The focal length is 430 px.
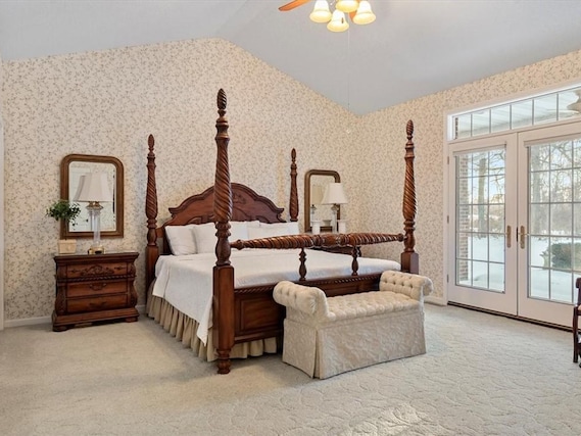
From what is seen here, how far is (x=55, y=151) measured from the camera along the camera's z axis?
465 centimetres

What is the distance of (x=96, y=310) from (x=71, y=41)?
9.02ft

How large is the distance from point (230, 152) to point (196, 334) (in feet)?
9.44

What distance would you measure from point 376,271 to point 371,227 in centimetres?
262

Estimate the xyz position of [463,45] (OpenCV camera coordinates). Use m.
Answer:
(1.77, -1.77, 4.41)

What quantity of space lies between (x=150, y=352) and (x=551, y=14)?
4451mm

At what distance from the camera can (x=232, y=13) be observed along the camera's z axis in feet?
15.8

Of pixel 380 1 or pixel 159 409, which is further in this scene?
pixel 380 1

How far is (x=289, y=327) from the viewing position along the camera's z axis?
3.26m

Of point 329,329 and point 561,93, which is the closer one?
point 329,329

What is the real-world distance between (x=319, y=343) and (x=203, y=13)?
3.66m

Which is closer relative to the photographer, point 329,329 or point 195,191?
point 329,329

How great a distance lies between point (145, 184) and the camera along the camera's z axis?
516 cm

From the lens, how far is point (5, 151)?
4.42 metres

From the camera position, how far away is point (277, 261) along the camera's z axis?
414 cm

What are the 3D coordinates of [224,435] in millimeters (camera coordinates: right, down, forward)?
(-344, 1127, 2237)

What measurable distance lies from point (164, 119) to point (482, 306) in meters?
4.38

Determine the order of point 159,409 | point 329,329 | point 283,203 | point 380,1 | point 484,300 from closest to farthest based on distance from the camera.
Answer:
point 159,409 → point 329,329 → point 380,1 → point 484,300 → point 283,203

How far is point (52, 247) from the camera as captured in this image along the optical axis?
15.3 feet

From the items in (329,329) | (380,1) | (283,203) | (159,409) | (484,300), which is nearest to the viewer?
(159,409)

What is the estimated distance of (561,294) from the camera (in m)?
4.29

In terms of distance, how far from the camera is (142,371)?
3.16 metres

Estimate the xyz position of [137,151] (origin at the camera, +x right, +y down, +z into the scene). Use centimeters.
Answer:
(-181, -78, 511)
